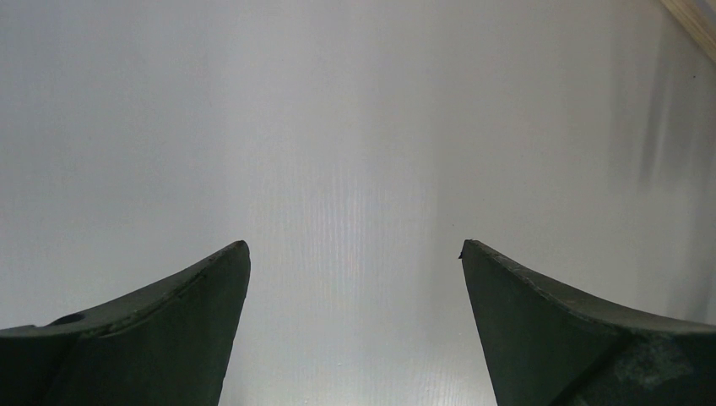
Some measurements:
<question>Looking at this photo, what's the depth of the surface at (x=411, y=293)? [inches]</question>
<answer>11.3 in.</answer>
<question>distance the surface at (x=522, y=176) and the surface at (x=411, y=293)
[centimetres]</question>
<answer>14.3 cm.</answer>
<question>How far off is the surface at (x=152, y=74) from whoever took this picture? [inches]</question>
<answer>7.7 in.</answer>
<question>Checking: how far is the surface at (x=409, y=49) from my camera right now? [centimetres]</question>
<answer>25.7 cm.</answer>
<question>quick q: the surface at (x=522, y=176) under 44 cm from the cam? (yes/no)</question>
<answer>Yes.</answer>
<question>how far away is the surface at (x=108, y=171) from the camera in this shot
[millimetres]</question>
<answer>193 mm.</answer>
